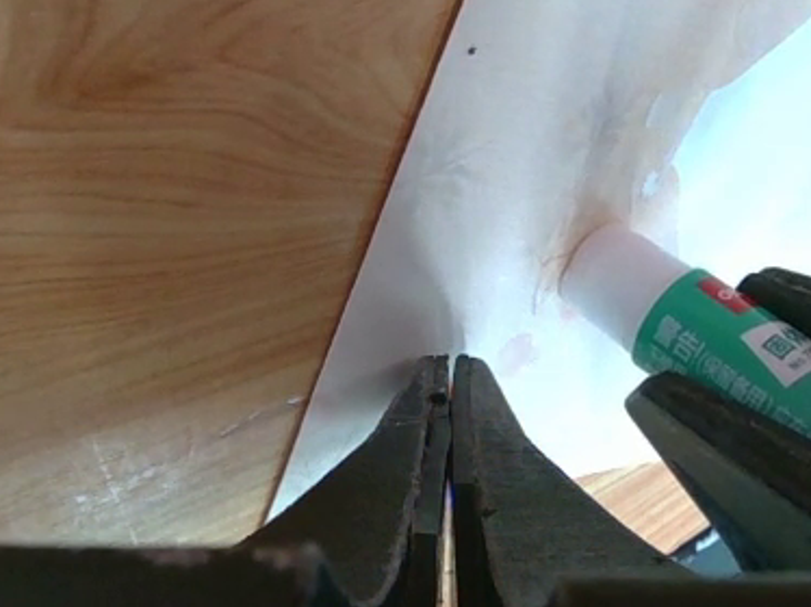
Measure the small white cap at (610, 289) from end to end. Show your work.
True size ≈ 1.6 cm
Edges: (591, 317), (647, 240)
Apparent size = √((647 - 591)² + (317 - 240)²) = 95 px
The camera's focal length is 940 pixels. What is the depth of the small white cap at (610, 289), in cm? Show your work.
Distance from the camera = focal length · true size / apparent size = 940 · 1.6 / 95 = 15.8 cm
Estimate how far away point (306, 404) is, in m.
0.138
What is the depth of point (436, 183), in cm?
13.2
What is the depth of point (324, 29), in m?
0.108
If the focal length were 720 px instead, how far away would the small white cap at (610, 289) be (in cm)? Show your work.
Distance from the camera = focal length · true size / apparent size = 720 · 1.6 / 95 = 12.1 cm
